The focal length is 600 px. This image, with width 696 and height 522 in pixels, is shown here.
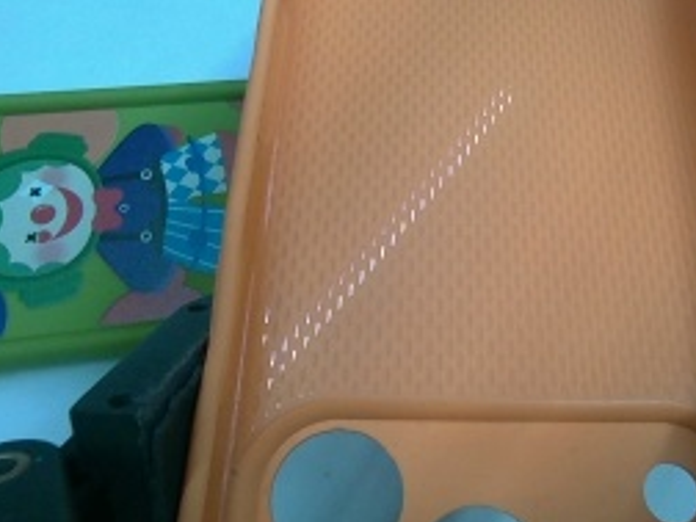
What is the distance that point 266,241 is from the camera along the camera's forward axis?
8.3 centimetres

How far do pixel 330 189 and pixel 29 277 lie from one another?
0.356 ft

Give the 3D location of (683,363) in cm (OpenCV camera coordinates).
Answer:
(4.2, 1.3, 7.0)

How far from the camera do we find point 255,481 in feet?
0.231

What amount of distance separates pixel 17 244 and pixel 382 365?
127mm

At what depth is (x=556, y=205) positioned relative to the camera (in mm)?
80

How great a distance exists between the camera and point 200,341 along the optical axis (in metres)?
0.074

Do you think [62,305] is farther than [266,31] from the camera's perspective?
Yes

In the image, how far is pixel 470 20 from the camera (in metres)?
0.096

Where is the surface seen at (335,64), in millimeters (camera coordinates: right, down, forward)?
(-1, -30, 94)

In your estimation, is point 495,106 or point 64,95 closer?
point 495,106

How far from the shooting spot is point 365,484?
0.149 meters

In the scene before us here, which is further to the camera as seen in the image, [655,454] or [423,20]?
[423,20]

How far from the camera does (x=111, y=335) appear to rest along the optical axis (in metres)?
0.155

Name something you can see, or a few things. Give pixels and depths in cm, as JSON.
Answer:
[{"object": "orange phone case", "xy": [501, 203], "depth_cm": 8.2}, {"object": "green phone case", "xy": [17, 255], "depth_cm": 16.4}]

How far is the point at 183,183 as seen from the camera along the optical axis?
0.170 meters

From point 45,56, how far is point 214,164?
2.83 inches
